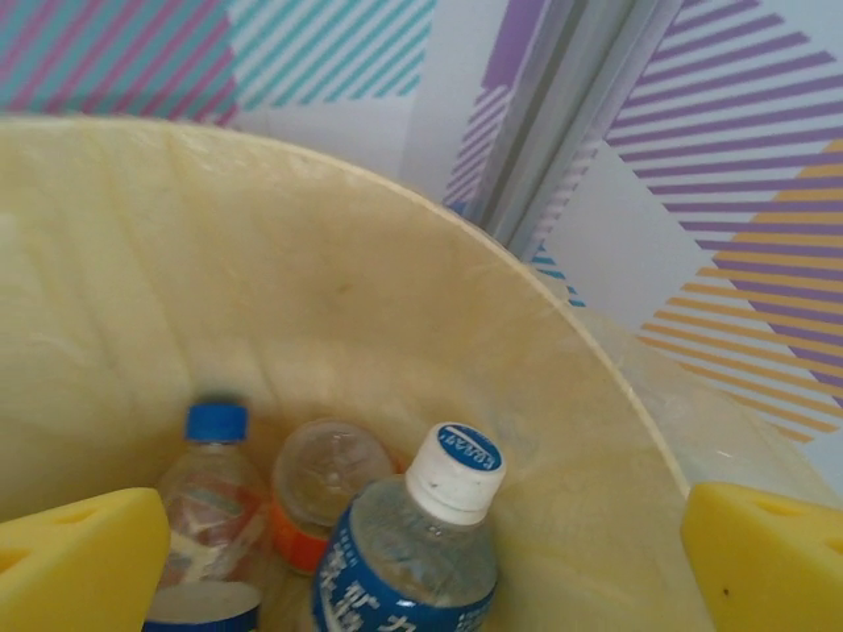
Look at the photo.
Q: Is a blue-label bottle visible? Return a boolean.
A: true
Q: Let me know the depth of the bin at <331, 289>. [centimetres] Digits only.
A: 19.6
